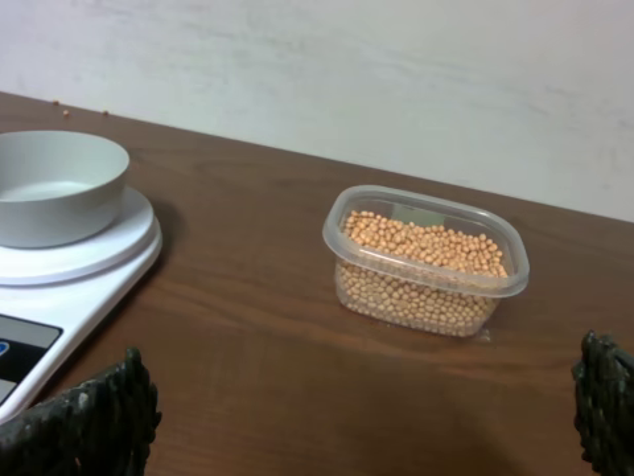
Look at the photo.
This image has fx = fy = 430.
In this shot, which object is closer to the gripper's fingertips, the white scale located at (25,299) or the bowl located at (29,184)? the white scale
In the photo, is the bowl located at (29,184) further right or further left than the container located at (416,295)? left
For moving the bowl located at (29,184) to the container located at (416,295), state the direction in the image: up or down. down
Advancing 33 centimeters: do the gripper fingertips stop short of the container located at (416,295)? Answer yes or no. no
